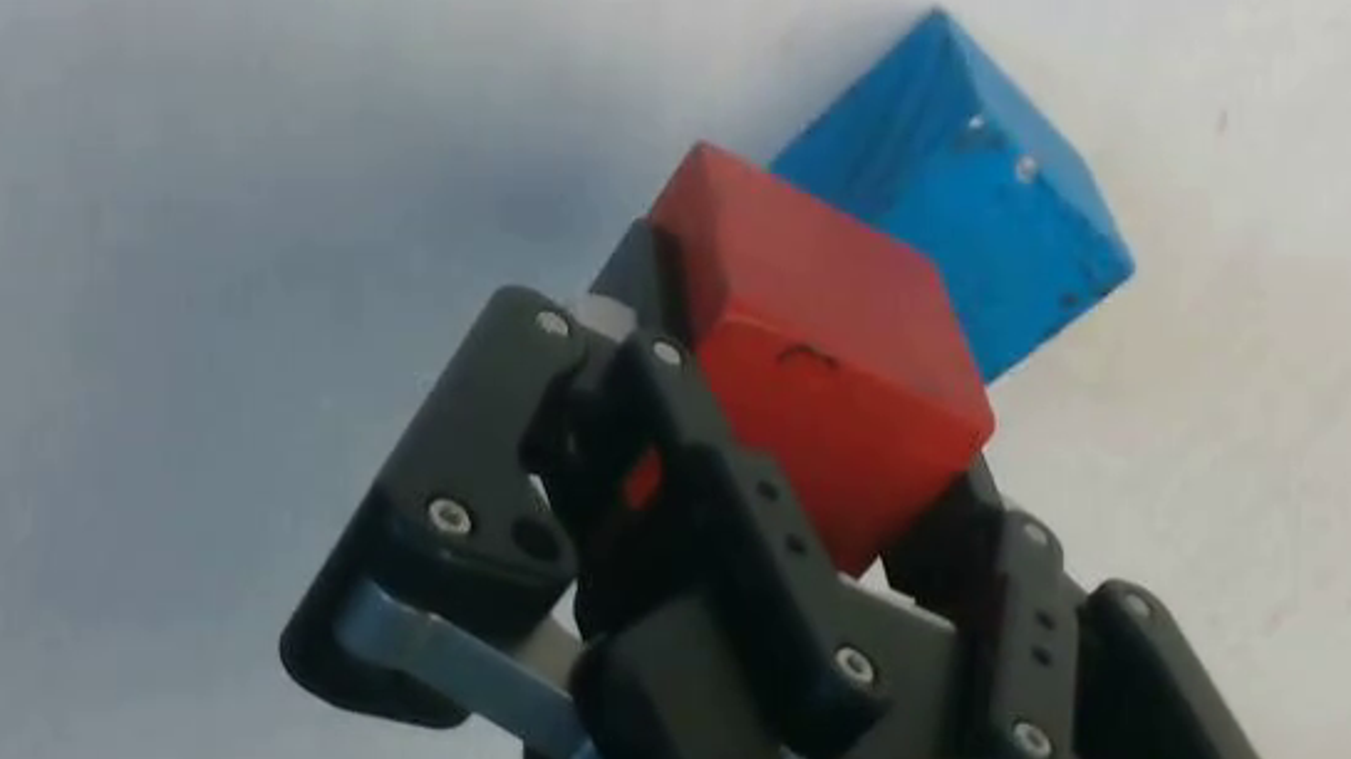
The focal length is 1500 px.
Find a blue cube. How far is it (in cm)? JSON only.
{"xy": [930, 147], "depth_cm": 28.1}
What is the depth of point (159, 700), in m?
0.450
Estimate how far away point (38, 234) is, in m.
0.346
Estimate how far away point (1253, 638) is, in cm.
42.9
